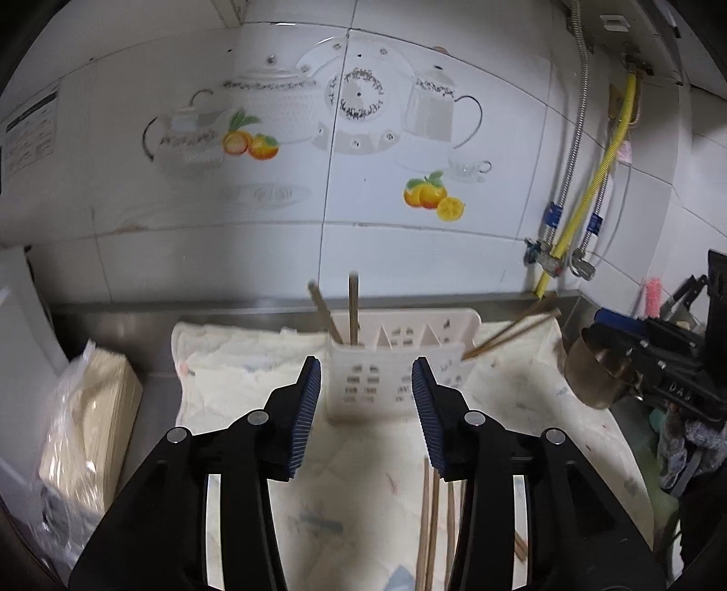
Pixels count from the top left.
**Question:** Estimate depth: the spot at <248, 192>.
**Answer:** 29.0 centimetres

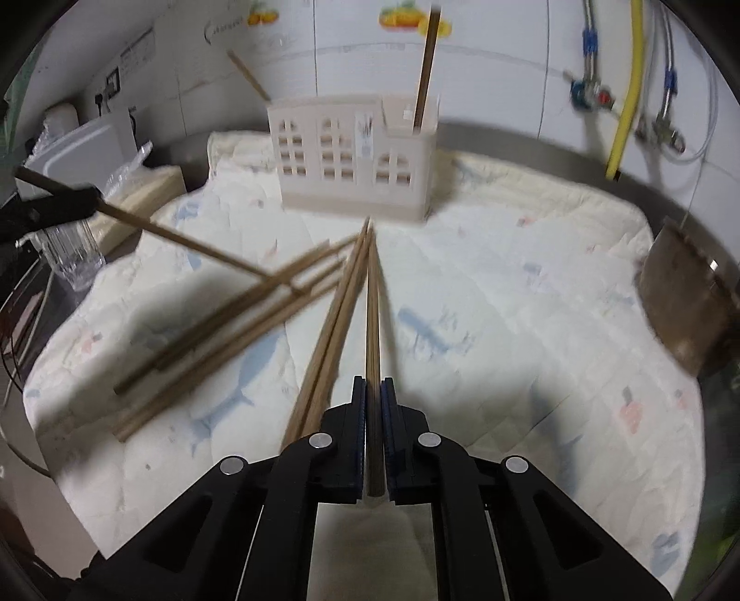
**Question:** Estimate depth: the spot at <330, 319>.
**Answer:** 19.5 centimetres

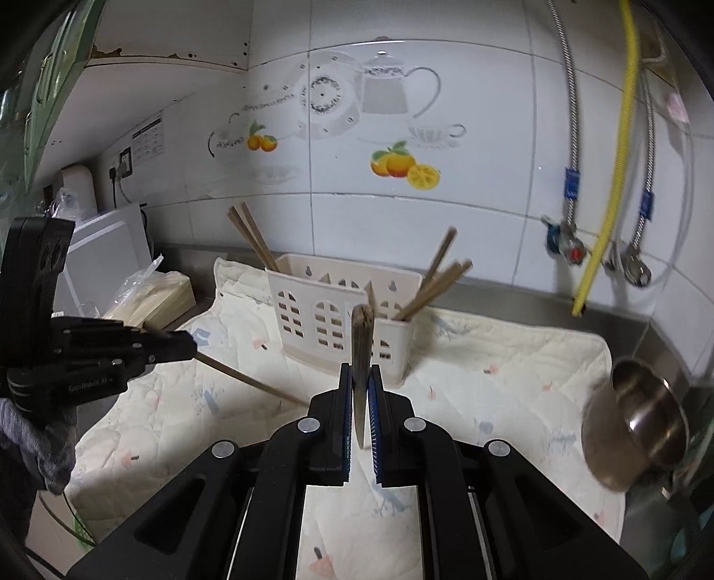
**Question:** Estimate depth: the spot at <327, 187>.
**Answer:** 40.1 centimetres

